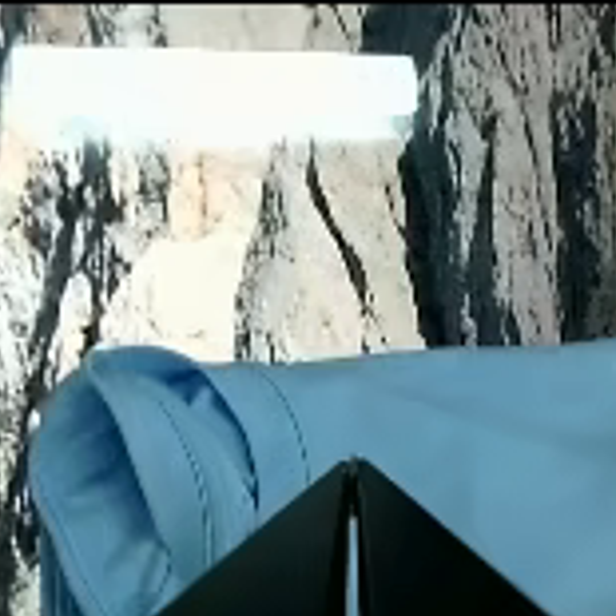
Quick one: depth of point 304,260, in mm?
488
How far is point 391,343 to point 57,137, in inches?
7.6
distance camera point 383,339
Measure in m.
0.498
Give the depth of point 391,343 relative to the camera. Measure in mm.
500
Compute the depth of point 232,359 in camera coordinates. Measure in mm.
468
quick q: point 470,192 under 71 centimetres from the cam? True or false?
true
